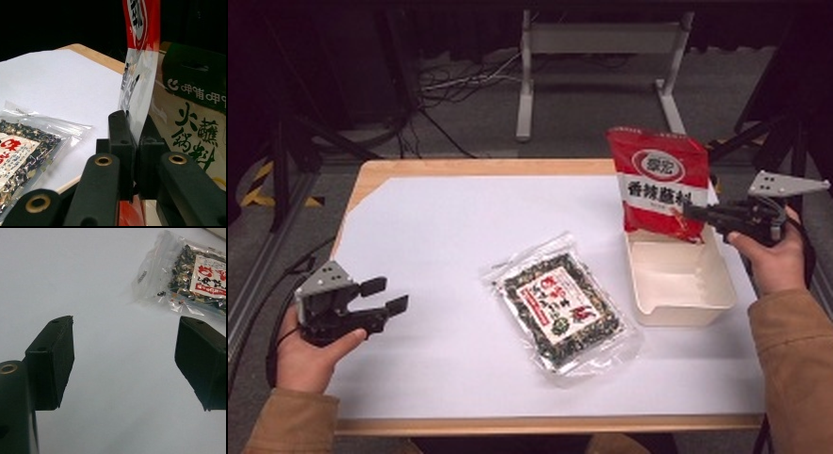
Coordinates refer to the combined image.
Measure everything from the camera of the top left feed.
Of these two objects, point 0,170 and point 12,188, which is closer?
point 12,188

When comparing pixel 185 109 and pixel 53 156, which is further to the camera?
pixel 53 156

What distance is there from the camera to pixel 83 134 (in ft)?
1.082

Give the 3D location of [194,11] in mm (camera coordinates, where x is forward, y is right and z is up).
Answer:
(1362, 542, 674)

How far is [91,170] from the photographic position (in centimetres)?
6.6

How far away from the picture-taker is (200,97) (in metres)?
0.164

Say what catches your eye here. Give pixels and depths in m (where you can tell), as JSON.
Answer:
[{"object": "red packet", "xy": [140, 52]}, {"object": "green label", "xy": [211, 77], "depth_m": 0.147}]

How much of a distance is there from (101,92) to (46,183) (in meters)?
0.227

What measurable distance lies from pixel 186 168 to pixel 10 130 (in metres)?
0.332

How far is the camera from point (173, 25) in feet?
4.770

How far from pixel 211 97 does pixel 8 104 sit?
1.305 ft

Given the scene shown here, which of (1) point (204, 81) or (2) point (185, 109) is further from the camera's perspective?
(2) point (185, 109)

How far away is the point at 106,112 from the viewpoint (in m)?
0.382

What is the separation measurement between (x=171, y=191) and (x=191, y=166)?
0.037 ft

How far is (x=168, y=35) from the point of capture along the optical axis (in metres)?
1.511

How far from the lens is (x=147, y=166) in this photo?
7.9 centimetres

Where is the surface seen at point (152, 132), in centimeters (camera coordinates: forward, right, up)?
(8.7, 1.6, -0.8)

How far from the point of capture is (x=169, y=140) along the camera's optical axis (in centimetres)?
20.9
